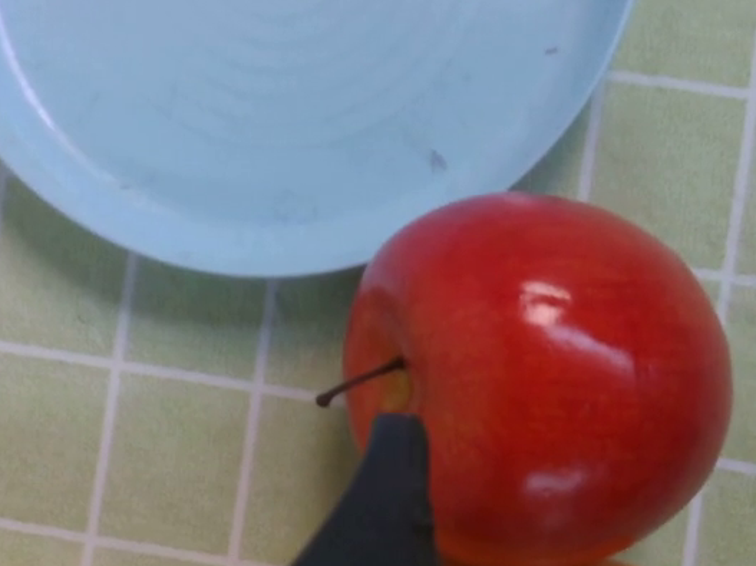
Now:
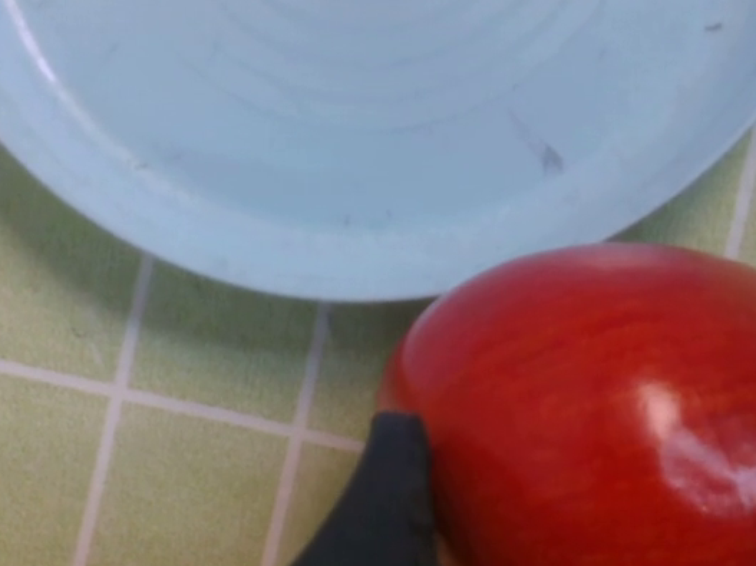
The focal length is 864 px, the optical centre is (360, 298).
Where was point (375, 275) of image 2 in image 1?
[305, 258]
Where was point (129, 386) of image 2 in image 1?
[125, 359]
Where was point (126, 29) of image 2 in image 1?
[105, 83]
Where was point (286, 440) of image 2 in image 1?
[249, 394]
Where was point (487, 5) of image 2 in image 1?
[379, 45]
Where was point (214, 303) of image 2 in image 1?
[186, 290]
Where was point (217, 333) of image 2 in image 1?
[190, 313]
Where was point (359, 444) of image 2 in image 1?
[306, 393]
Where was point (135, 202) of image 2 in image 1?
[119, 215]
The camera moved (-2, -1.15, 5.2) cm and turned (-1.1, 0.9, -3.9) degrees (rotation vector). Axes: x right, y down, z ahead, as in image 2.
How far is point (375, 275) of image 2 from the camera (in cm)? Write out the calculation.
In image 1: (305, 258)
Lens distortion: small
Without the rotation = (305, 258) rotated by (1.1, -0.9, 3.9) degrees = (295, 237)
Disparity in x = 295 - 375 = -80 px
Pixels from centre = 295 - 360 = -65 px
Depth = (focal length * move right - pixels from centre * move ahead) / disparity = (864 * (-2) - (-65) * 5.2) / (-80) = (-1728 - (-338)) / (-80) = -1390 / (-80) = 17.4 cm
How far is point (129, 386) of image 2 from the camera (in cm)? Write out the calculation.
In image 1: (125, 359)
Lens distortion: small
Without the rotation = (125, 359) rotated by (1.1, -0.9, 3.9) degrees = (108, 326)
Disparity in y = 326 - 386 = -60 px
Pixels from centre = 326 - 298 = 28 px
Depth = (focal length * move down - pixels from centre * move ahead) / disparity = (864 * (-1.15) - 28 * 5.2) / (-60) = (-993.6 - 145.6) / (-60) = -1139.2 / (-60) = 19.0 cm
